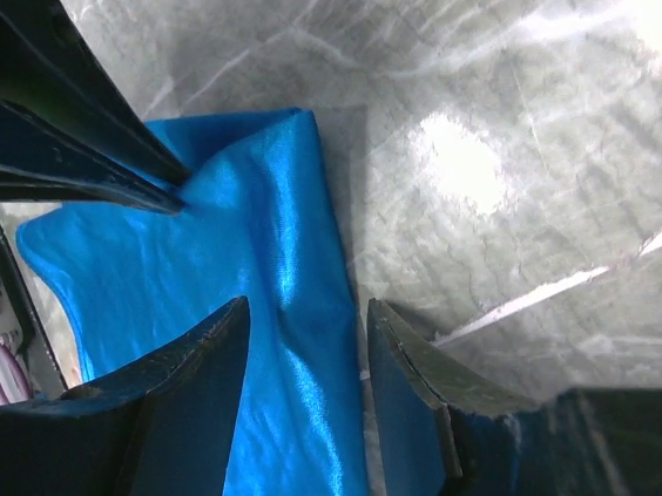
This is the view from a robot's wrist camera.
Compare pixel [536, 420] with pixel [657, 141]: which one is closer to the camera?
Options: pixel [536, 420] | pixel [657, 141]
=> pixel [536, 420]
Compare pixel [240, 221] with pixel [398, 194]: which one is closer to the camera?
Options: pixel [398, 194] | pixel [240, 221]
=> pixel [398, 194]
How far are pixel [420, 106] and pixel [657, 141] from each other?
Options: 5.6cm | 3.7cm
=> 5.6cm
